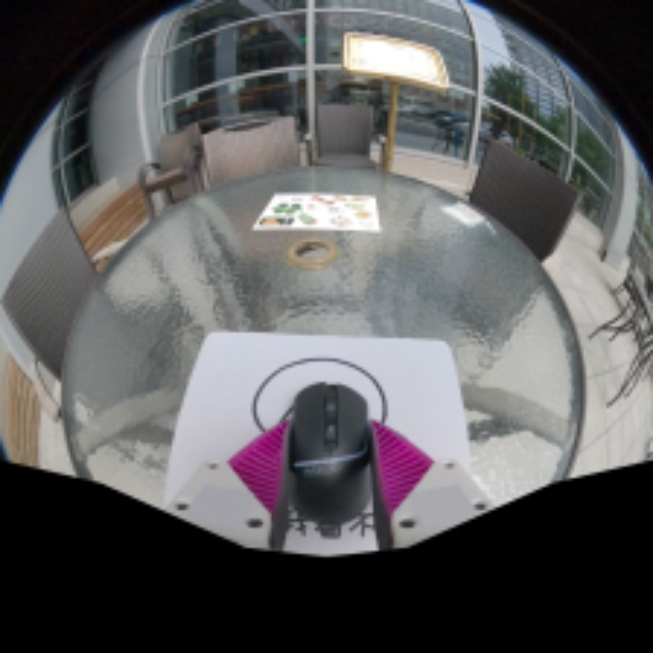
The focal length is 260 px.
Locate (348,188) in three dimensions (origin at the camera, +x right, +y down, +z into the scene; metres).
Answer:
(0.048, -0.312, 0.518)

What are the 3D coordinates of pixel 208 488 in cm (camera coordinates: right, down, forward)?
(-4.7, 6.4, 7.7)

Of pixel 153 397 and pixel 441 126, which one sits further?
pixel 441 126

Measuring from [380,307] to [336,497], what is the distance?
21.1 centimetres

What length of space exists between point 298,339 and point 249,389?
0.072m

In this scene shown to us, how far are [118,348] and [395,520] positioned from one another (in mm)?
363

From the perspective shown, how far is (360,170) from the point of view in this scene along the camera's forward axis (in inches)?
23.89

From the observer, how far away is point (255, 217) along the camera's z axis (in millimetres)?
435

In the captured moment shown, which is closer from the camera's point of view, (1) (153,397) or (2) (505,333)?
(1) (153,397)

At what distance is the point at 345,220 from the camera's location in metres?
0.417

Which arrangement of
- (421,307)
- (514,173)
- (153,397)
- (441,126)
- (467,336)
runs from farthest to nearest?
1. (441,126)
2. (514,173)
3. (421,307)
4. (467,336)
5. (153,397)

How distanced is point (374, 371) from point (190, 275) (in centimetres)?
29.2

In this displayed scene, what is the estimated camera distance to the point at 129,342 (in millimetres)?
261

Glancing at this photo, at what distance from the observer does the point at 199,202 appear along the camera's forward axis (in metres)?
0.516

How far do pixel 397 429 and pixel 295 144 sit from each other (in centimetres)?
138.7

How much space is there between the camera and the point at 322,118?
1730 millimetres

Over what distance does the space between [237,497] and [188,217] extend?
0.572m

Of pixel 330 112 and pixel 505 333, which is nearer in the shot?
pixel 505 333

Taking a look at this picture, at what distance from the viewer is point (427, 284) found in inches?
12.36

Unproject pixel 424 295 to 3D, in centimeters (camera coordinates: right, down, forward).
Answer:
(12.0, -3.7, 30.0)

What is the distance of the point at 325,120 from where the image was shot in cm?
175.1

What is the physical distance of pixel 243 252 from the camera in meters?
0.364

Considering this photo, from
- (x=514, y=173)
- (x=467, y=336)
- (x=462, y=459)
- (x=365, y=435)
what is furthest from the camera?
(x=514, y=173)
